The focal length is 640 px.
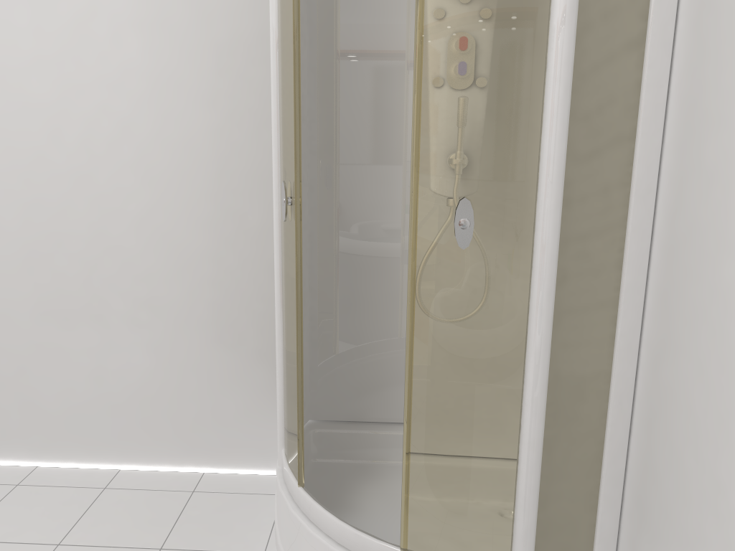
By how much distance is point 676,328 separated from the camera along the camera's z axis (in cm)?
123

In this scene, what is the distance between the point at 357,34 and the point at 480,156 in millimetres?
995

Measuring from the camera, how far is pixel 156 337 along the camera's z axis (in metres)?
2.38

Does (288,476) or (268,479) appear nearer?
(288,476)

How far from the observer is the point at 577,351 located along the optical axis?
4.57 ft

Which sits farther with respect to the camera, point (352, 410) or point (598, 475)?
point (352, 410)

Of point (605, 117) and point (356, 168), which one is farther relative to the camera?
point (356, 168)

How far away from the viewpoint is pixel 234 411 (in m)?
2.44

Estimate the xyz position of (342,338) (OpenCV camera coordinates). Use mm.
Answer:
(-93, 230, 2327)

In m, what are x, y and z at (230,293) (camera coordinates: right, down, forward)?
(-0.50, 0.06, 2.33)

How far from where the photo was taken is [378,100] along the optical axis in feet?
7.02

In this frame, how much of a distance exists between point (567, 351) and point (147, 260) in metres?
1.56

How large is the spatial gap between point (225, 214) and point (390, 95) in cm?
71

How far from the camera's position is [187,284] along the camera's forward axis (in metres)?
2.33

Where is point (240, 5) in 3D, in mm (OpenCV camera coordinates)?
(-421, -898, 2115)

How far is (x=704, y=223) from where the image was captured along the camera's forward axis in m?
1.13

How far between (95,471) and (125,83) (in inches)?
58.0

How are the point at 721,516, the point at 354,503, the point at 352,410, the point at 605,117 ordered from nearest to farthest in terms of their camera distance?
1. the point at 721,516
2. the point at 605,117
3. the point at 354,503
4. the point at 352,410

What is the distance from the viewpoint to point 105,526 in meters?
2.14

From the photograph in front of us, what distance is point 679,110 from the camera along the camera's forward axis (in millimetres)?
1243

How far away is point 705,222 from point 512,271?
14.9 inches

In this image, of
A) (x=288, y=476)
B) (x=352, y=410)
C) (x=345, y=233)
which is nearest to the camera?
(x=288, y=476)

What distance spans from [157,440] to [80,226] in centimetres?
87
